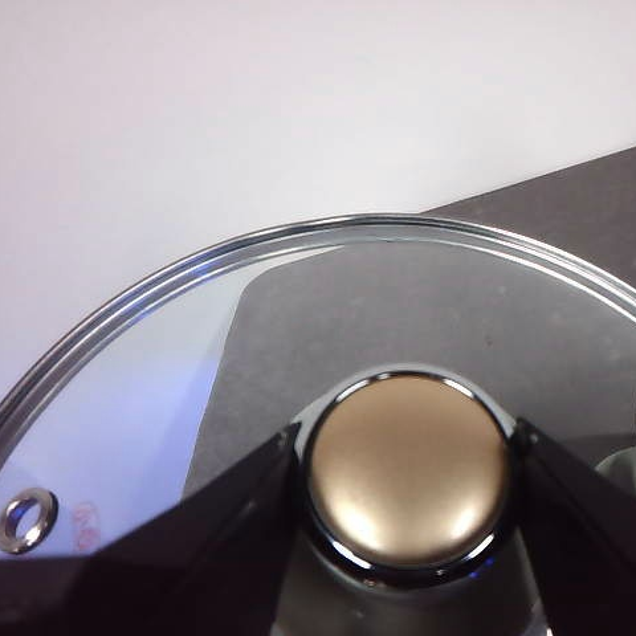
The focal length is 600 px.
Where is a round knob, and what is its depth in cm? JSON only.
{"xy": [407, 456], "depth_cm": 11.1}
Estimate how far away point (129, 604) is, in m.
0.063
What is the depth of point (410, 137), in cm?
78.5
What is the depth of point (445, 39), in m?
0.708
